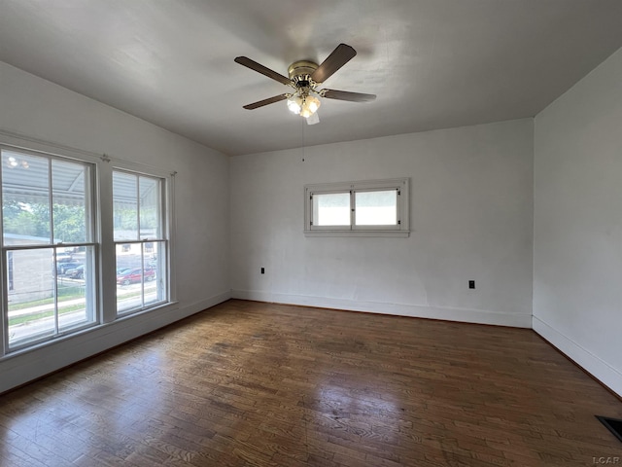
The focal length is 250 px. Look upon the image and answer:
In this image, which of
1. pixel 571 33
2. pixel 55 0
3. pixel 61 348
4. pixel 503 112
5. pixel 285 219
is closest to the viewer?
pixel 55 0

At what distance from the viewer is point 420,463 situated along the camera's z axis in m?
1.39

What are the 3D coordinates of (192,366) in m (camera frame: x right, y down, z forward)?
(-1.12, 1.26, 2.39)

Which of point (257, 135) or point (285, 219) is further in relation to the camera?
point (285, 219)

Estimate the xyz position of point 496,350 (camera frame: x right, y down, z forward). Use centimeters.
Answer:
(195, 123, 266)

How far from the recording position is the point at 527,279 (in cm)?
318

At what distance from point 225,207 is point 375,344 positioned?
3.34 meters

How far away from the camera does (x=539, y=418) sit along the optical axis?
1.70m

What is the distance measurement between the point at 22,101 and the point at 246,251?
3.12 meters

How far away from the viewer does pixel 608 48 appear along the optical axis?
1862 mm

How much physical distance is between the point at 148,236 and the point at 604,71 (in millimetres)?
4842

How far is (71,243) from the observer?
8.06ft

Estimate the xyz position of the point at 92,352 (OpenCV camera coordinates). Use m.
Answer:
(-2.23, 1.22, 2.58)

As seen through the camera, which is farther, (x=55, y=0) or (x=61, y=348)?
(x=61, y=348)

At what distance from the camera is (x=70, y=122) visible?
7.90 feet

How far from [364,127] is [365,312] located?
268cm

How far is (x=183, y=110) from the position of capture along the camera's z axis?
282 cm

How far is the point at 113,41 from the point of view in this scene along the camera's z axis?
5.80ft

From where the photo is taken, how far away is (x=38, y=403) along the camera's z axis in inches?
74.8

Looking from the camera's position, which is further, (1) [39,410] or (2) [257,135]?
(2) [257,135]

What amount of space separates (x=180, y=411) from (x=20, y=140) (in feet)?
8.29

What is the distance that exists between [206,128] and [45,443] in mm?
3248

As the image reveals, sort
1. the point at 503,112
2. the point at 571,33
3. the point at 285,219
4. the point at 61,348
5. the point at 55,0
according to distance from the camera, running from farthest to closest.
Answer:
1. the point at 285,219
2. the point at 503,112
3. the point at 61,348
4. the point at 571,33
5. the point at 55,0
